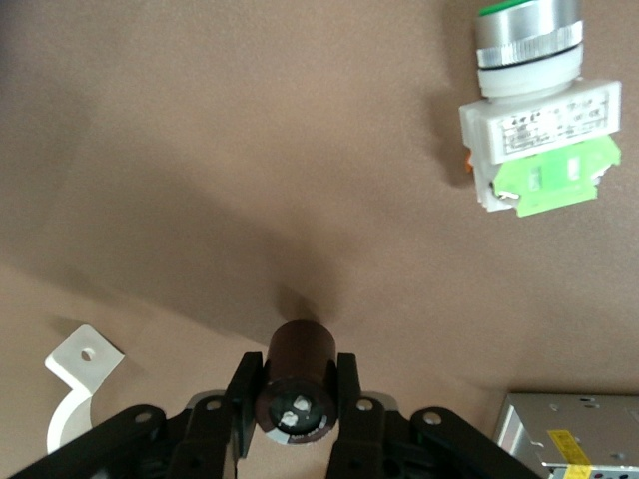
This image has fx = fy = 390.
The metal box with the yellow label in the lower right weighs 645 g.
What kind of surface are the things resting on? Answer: They are on a plain, flat brown surface.
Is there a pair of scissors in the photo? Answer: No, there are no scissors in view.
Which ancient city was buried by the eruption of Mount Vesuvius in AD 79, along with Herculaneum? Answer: Pompeii
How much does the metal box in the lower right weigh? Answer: 645 g
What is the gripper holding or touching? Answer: It has a dark brown cylinder with a black end between its two black fingers.
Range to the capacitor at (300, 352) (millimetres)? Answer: 151 millimetres.
